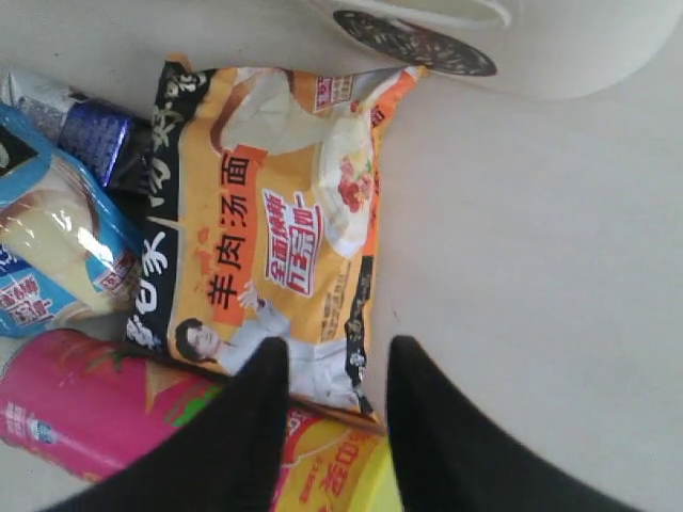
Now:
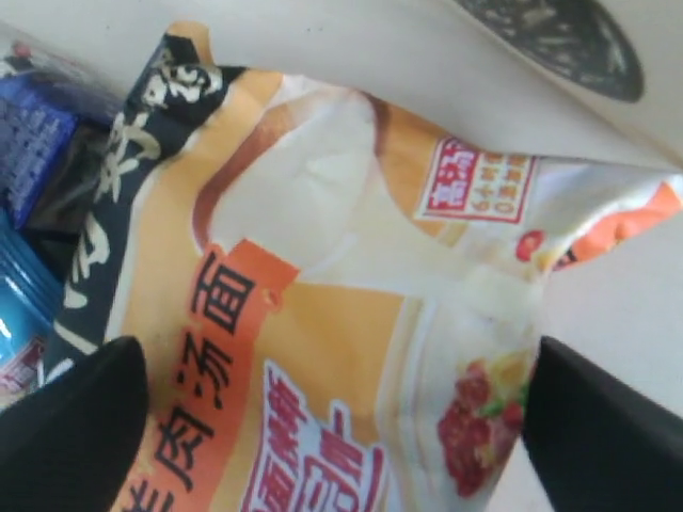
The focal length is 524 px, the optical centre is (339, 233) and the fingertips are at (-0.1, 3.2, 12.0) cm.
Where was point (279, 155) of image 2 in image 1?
[244, 107]
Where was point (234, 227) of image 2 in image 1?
[232, 141]
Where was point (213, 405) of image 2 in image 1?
[242, 226]
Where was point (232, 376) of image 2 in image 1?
[248, 206]
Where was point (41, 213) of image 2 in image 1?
[114, 178]
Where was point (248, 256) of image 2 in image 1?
[242, 150]
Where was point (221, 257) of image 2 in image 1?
[230, 154]
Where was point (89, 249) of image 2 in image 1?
[158, 174]
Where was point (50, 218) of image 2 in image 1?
[117, 181]
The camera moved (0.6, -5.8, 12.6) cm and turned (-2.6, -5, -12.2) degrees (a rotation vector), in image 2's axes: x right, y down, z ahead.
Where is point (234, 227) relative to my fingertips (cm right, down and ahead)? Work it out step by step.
In image 1: (232, 141)
Lens distortion: small
Without the rotation = (232, 141) rotated by (2.6, 5, 12.2) degrees = (302, 102)
Shift in y = 102 - 227 = -125 px
Pixels from centre = 102 - 233 = -131 px
Depth = (focal length * move down - pixels from centre * move ahead) / shift = (524 * (-5.8) - (-131) * 12.6) / (-125) = (-3039.2 - (-1650.6)) / (-125) = -1388.6 / (-125) = 11.1 cm
Right of the camera = (x - centre x) * depth / focal length = (234 - 339) * 11.1 / 524 = -2.2 cm
Down from the camera = (y - centre y) * depth / focal length = (227 - 233) * 11.1 / 524 = -0.1 cm
Offset = (right, down, depth) - fingertips = (-2.2, -0.1, 11.1) - (-0.1, 3.2, 12.0) = (-2.1, -3.3, -0.9) cm
If I closed now, would that point be between the fingertips? no
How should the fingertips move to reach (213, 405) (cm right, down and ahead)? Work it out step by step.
In image 1: (242, 226)
Lens distortion: small
Without the rotation = (242, 226) rotated by (2.6, 5, 12.2) degrees = (294, 187)
Shift in y = 187 - 405 = -218 px
Pixels from centre = 187 - 233 = -46 px
Depth = (focal length * move down - pixels from centre * move ahead) / shift = (524 * (-5.8) - (-46) * 12.6) / (-218) = (-3039.2 - (-579.6)) / (-218) = -2459.6 / (-218) = 11.3 cm
Right of the camera = (x - centre x) * depth / focal length = (213 - 339) * 11.3 / 524 = -2.7 cm
Down from the camera = (y - centre y) * depth / focal length = (405 - 233) * 11.3 / 524 = 3.7 cm
Offset = (right, down, depth) - fingertips = (-2.7, 3.7, 11.3) - (-0.1, 3.2, 12.0) = (-2.6, 0.5, -0.7) cm
If I closed now, would that point be between the fingertips? maybe
